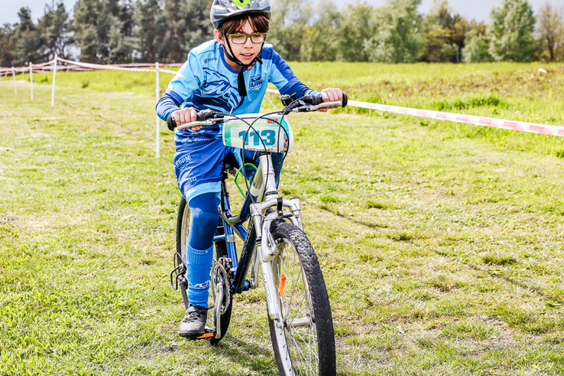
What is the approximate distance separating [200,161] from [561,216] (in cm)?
484

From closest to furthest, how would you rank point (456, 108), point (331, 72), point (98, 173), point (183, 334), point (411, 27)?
point (183, 334) → point (98, 173) → point (456, 108) → point (331, 72) → point (411, 27)

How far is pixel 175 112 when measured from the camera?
300 cm

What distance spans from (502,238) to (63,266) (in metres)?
4.43

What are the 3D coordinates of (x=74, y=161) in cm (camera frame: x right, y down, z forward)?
(-364, -47, 1018)

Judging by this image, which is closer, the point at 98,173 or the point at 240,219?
the point at 240,219

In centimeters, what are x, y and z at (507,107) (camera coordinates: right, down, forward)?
(570, -203, 1459)

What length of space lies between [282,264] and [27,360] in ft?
5.90

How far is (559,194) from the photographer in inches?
288

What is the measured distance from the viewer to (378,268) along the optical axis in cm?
523

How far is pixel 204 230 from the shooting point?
138 inches

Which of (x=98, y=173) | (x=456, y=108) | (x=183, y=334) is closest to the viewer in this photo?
(x=183, y=334)

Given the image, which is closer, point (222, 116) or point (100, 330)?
point (222, 116)

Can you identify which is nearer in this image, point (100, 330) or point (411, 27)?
point (100, 330)

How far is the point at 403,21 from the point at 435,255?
78.4 metres

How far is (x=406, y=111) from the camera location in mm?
7558

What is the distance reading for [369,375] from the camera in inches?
133

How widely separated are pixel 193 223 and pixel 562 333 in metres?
2.63

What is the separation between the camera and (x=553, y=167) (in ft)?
28.9

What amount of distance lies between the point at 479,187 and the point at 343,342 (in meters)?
4.84

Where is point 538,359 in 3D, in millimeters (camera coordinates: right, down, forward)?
(1623, 1083, 3555)

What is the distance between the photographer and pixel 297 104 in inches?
124

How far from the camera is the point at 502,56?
7449cm
